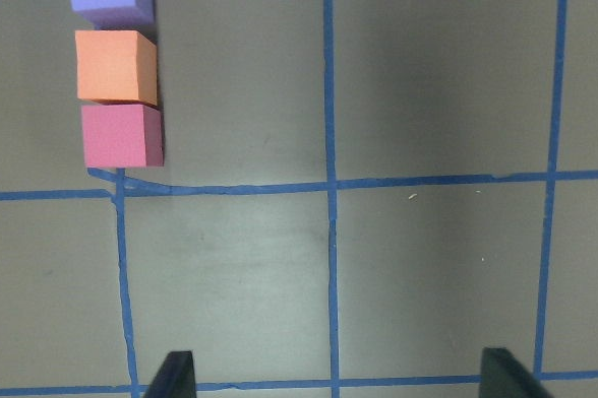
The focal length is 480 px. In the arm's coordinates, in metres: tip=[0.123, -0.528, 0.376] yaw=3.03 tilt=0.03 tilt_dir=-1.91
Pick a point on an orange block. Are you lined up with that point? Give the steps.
Orange block: pixel (117, 60)
Where the gripper would land: (318, 219)
Error right in the image ≈ -0.187 m
Error up in the image ≈ 0.161 m
Image right, in the arm's axes = (cos(yaw), sin(yaw)) = (cos(3.03), sin(3.03)) = (-0.994, 0.111)
Image up, in the arm's axes = (-sin(yaw), cos(yaw)) = (-0.111, -0.994)
Move = error right * image right + error up * image up = -0.187 * (-0.994, 0.111) + 0.161 * (-0.111, -0.994) = (0.168, -0.181) m
Target = tip + move = (0.123, -0.528) + (0.168, -0.181) = (0.291, -0.709) m
Length of the move = sqrt(0.168^2 + (-0.181)^2) = 0.247 m
Lined up (within 0.02 m)? 0.247 >= 0.02, so no
